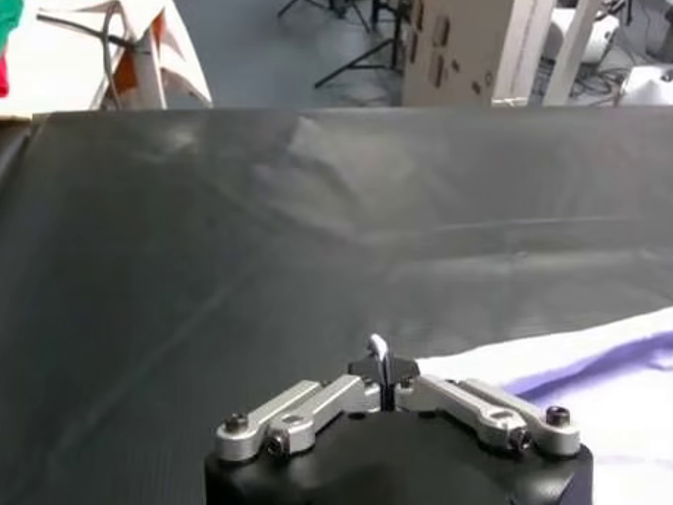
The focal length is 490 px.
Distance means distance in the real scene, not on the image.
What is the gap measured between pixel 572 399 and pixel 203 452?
7.23 inches

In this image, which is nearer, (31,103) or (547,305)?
(547,305)

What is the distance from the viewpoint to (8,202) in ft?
1.106

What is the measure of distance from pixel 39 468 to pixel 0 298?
111 millimetres

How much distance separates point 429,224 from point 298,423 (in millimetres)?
212

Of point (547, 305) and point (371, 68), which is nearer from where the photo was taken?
point (547, 305)

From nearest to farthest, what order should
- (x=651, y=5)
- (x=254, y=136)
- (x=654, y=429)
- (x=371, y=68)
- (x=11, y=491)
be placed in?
(x=11, y=491)
(x=654, y=429)
(x=254, y=136)
(x=371, y=68)
(x=651, y=5)

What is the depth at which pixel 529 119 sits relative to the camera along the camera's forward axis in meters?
0.457

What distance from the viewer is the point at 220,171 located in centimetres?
37.4

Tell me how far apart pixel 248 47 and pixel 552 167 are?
100.62 inches

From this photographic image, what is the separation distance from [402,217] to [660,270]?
0.592ft

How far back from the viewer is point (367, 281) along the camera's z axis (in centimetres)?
29.8

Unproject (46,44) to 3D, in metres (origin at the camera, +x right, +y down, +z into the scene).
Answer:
(-0.310, -0.222, 0.531)

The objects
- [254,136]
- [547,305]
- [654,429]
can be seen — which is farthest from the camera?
[254,136]

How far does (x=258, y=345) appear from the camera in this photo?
26.2cm

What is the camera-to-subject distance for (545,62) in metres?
2.638

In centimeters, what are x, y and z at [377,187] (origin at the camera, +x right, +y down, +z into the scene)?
(3.2, -4.9, 36.8)

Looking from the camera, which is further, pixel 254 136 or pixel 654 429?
pixel 254 136

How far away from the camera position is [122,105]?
981mm

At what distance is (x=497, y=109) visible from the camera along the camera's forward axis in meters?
0.469

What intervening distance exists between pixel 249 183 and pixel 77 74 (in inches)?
10.85

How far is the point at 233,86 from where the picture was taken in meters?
2.298

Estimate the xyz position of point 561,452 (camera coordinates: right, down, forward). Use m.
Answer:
(0.071, 0.063, 0.147)
